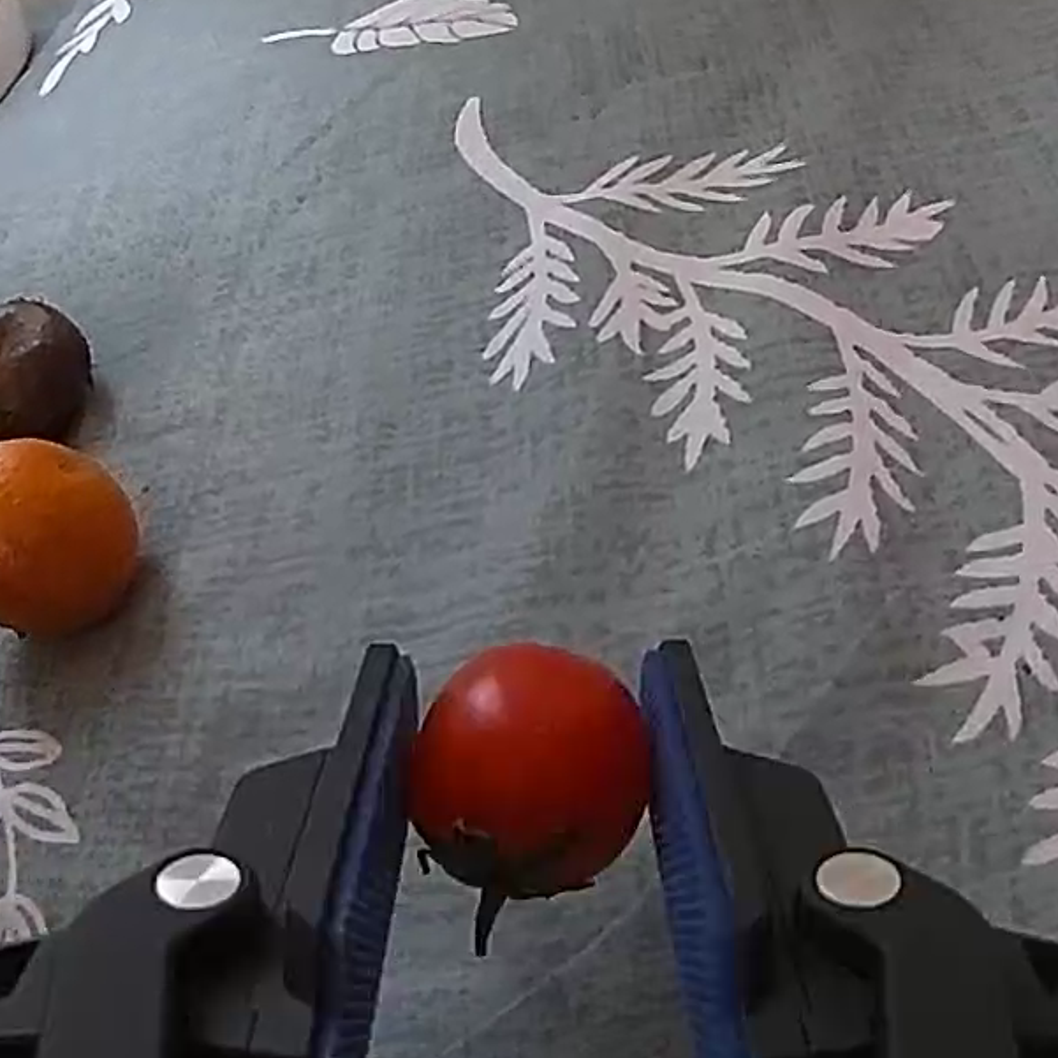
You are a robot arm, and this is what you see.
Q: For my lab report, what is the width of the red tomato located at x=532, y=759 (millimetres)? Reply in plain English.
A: Around 26 millimetres across.
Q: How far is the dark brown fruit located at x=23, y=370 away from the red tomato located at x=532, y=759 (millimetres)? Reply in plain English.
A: approx 182 millimetres
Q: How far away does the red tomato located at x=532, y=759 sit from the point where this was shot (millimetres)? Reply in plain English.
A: Somewhere near 103 millimetres.
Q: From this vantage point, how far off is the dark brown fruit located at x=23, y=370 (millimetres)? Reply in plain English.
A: 235 millimetres.
